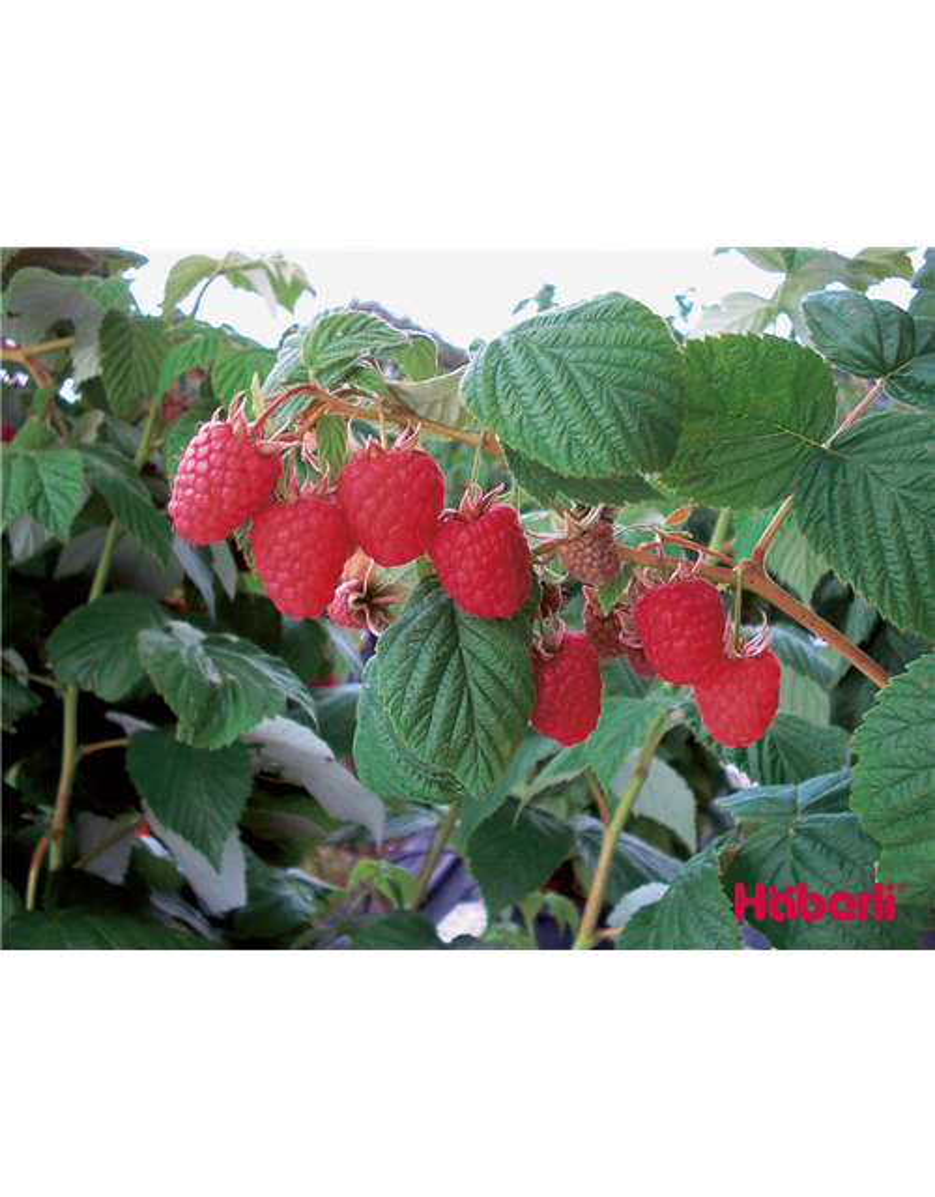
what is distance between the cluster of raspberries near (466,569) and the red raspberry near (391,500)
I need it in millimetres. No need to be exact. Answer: 20
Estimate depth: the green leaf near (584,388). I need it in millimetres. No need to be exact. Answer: 289
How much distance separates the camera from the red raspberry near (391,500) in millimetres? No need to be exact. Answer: 300
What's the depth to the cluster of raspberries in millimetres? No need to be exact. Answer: 306
